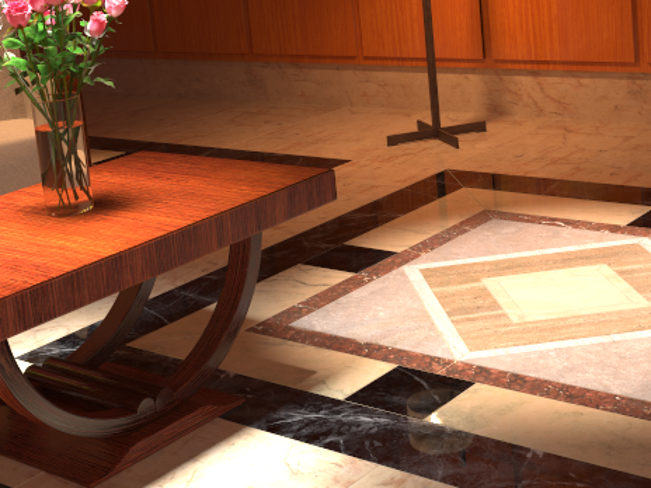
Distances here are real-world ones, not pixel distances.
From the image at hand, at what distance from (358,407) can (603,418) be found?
0.58m

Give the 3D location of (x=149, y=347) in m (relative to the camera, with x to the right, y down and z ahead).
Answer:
(-0.51, 0.29, 3.63)

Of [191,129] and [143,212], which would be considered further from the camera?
[191,129]

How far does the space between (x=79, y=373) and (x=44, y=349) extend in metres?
0.52

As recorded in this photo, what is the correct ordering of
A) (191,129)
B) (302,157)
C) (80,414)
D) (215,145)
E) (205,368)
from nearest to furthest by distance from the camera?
(80,414) → (205,368) → (302,157) → (215,145) → (191,129)

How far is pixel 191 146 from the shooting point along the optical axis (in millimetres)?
6237

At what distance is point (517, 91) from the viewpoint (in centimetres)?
620

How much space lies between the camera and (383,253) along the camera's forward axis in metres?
4.28

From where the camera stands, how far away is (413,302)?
3801 mm

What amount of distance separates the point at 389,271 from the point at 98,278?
1605mm

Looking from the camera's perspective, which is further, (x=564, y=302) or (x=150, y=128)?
(x=150, y=128)

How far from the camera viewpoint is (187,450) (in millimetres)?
2977

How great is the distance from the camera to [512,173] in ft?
16.9

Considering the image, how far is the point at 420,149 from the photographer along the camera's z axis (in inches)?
225

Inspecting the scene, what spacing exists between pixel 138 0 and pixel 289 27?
124cm

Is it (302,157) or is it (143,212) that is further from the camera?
(302,157)

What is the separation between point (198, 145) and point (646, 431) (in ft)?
12.3

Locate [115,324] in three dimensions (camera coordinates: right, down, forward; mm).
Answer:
(-570, 217, 3407)

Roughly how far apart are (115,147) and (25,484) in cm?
366

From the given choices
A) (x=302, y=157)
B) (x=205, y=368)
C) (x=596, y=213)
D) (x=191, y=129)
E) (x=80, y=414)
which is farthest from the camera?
(x=191, y=129)

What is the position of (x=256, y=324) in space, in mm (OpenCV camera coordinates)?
(-207, 235, 3733)

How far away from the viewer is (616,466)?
2.74m

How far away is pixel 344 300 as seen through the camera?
3.86 metres
